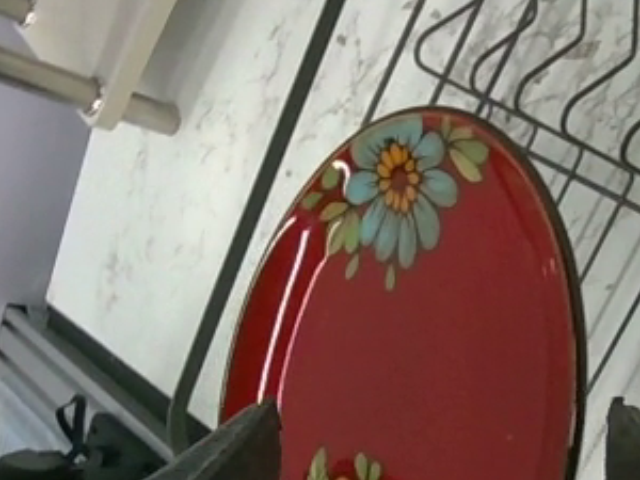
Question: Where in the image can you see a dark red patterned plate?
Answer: 414,412

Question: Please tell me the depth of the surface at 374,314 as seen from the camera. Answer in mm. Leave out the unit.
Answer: 239

